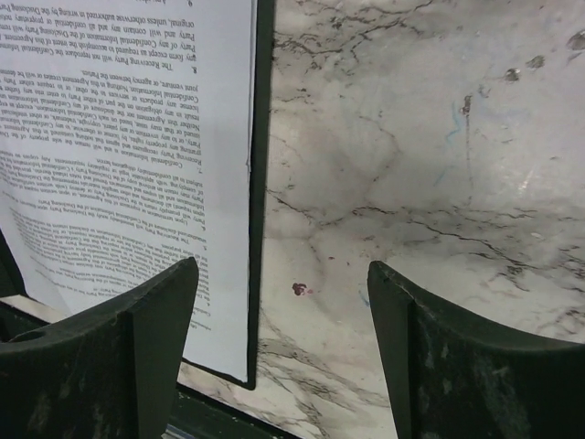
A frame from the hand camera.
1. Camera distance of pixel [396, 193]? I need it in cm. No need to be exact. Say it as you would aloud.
fifteen centimetres
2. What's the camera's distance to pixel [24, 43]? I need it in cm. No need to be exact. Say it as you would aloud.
eighteen centimetres
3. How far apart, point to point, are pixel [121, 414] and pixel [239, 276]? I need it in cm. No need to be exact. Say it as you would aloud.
thirteen centimetres
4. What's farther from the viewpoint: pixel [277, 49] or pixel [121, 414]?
pixel [277, 49]
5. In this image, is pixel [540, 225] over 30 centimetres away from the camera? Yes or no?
no
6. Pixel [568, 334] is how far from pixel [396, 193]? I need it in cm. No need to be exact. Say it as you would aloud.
ten centimetres
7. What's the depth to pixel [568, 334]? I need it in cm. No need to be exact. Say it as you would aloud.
fifteen centimetres
